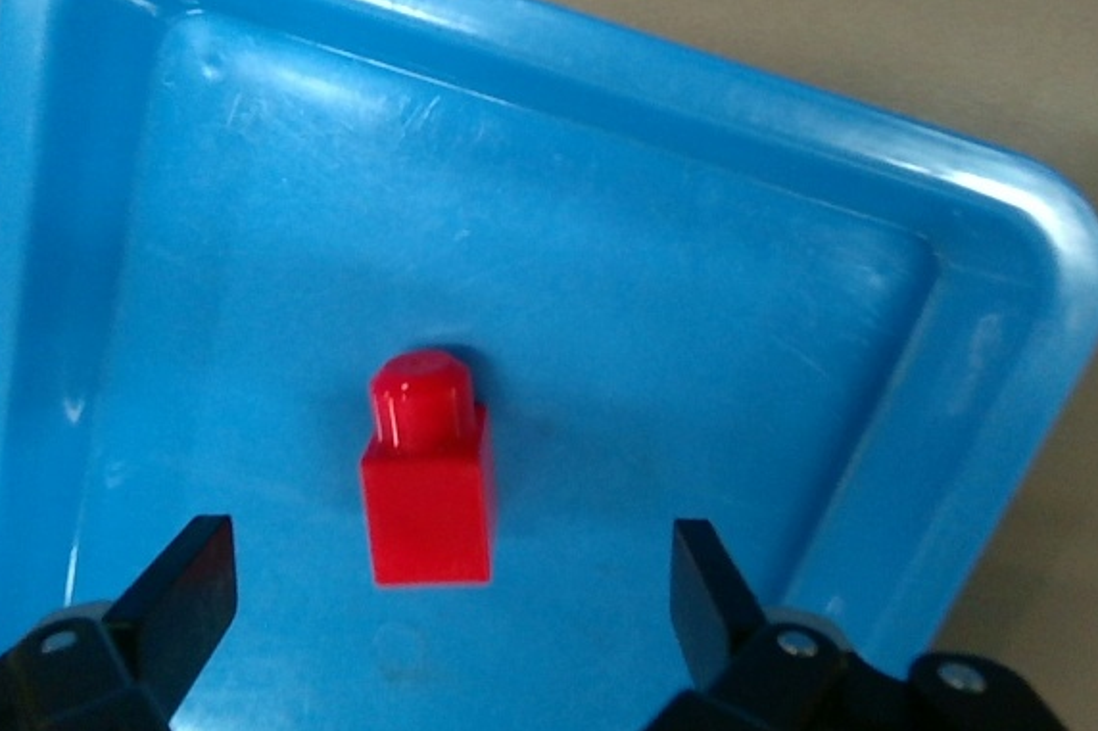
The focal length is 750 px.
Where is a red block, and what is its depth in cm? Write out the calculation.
Position in the image: (427, 465)
Edges: (427, 350), (427, 584)
Size in the image = 584 - 350 = 234 px
Actual size ~ 6.0 cm
Depth = focal length * actual size / size in the image = 750 * 6.0 / 234 = 19.2 cm
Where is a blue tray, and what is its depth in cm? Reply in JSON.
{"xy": [782, 311], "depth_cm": 19.9}
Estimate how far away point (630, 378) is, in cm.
20.7
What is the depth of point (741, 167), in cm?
18.3
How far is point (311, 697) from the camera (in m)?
0.24
